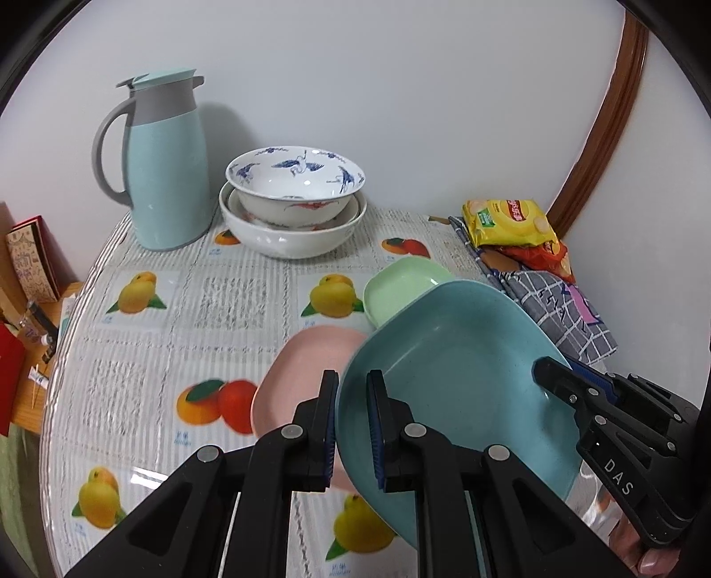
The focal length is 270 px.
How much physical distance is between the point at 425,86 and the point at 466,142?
0.460ft

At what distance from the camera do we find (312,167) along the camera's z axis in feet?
1.237

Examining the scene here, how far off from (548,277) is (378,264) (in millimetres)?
319

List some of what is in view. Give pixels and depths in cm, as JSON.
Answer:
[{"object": "green plate", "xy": [400, 284], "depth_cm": 35.2}, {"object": "large blue plate", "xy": [458, 383], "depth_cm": 14.5}, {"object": "checked cloth", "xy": [564, 311], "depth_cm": 37.8}, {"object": "fruit-print tablecloth", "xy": [177, 356], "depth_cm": 22.9}, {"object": "pink plate", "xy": [301, 374], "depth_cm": 24.3}, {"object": "light blue thermos jug", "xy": [164, 168], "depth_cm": 23.0}]

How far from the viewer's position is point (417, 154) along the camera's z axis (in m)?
0.422

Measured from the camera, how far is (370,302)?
1.038ft

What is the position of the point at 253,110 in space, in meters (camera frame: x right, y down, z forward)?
(-0.146, -0.298, 0.311)

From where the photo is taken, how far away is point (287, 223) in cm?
29.6

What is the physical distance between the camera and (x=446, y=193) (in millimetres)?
495

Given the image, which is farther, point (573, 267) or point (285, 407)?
point (573, 267)

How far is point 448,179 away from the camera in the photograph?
47.1 centimetres

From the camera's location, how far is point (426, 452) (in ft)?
0.222

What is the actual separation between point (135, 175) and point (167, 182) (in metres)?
0.045

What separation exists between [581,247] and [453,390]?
694 millimetres

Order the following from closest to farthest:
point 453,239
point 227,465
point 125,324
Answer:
1. point 227,465
2. point 125,324
3. point 453,239

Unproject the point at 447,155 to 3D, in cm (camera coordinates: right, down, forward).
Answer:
(17.9, -28.7, 42.9)

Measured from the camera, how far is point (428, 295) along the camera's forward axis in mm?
143

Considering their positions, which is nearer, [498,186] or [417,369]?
[417,369]
